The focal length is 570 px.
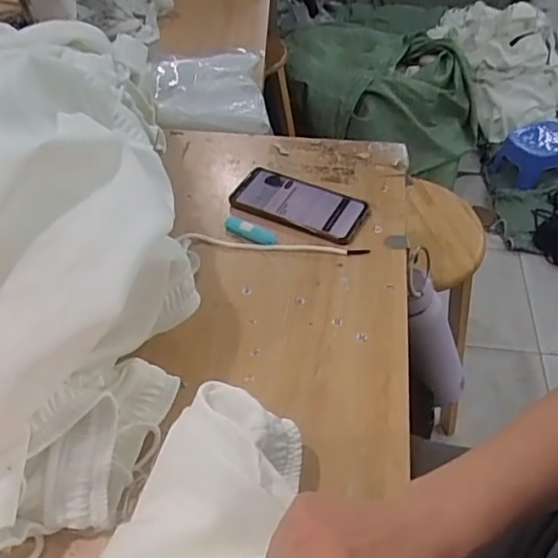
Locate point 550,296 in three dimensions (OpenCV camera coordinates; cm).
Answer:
(77.3, 5.1, 160.5)

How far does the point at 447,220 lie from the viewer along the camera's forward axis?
3.267 ft

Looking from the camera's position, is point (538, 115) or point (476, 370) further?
point (538, 115)

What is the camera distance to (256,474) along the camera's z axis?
0.402 meters

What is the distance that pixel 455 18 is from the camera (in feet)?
8.002

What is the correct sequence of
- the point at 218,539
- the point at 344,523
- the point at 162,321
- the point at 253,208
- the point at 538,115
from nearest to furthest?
the point at 344,523 → the point at 218,539 → the point at 162,321 → the point at 253,208 → the point at 538,115

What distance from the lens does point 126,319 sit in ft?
1.606

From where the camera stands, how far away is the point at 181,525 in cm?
40.5

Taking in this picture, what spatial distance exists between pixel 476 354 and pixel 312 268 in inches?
36.80

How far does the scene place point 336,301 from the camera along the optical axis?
0.614 meters

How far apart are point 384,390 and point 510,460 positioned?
0.744ft

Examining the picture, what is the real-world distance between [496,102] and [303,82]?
0.772 metres

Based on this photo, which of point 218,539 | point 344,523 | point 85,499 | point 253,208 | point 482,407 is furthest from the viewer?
point 482,407

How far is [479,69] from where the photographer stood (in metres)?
1.932

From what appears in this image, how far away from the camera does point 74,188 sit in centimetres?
45.5

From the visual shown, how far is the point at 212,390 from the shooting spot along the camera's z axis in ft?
1.477

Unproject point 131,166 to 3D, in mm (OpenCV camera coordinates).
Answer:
(-131, -100, 509)

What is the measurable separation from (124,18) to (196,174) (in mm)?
568

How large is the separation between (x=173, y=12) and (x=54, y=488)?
3.385ft

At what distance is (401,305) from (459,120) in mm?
1369

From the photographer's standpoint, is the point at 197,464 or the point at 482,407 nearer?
the point at 197,464

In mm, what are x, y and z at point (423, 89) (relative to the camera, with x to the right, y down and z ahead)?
(428, -560, 1676)

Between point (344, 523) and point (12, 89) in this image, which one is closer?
point (344, 523)
